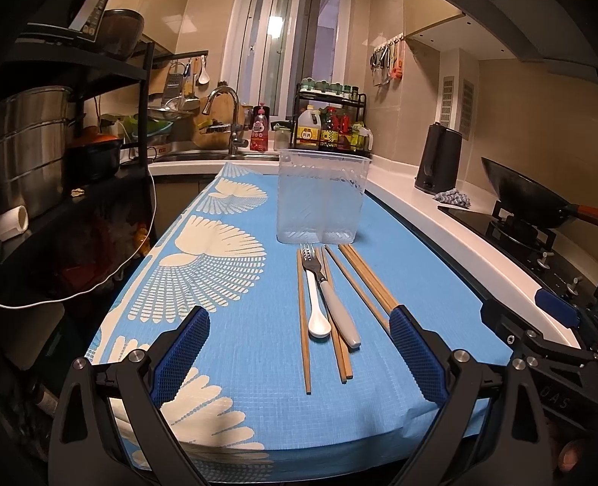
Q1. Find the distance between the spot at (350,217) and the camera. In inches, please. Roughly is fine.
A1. 16 inches.

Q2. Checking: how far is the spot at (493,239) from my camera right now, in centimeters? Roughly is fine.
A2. 38 centimeters.

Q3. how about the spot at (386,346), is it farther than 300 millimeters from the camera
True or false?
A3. False.

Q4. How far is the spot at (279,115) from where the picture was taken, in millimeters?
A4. 1316 millimeters.

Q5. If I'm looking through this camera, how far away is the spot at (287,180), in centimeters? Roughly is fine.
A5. 36 centimeters.

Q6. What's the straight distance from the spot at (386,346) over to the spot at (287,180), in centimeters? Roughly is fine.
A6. 27 centimeters.

